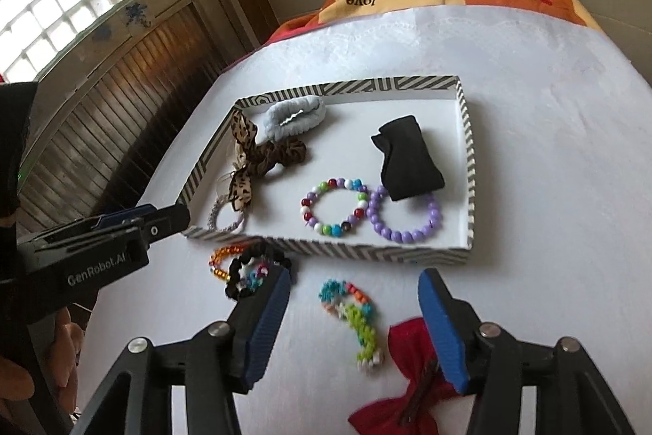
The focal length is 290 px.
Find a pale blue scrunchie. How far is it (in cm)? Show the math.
Location: (289, 118)
Edge pixels: (264, 126), (325, 106)
Size in the image = √((325 − 264)² + (126 − 106)²) = 64 px
Real size ≈ 8.0 cm
Depth = focal length × real size ÷ size in the image = 290 × 8.0 ÷ 64 = 36.2 cm
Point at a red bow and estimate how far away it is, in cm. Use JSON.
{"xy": [399, 424], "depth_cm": 15.0}
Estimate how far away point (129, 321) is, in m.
0.267
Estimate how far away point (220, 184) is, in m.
0.352
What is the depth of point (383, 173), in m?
0.259
